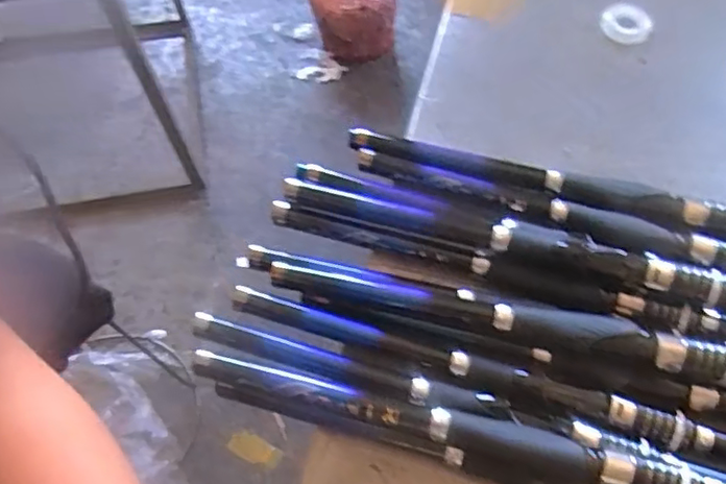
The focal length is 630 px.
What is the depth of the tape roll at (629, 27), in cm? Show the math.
Opposite edges: (599, 24), (653, 24)
Physical span ~ 5.5 cm
Apparent span = 653 - 599 = 54 px
Distance = focal length * physical span / apparent span = 630 * 5.5 / 54 = 64.2 cm
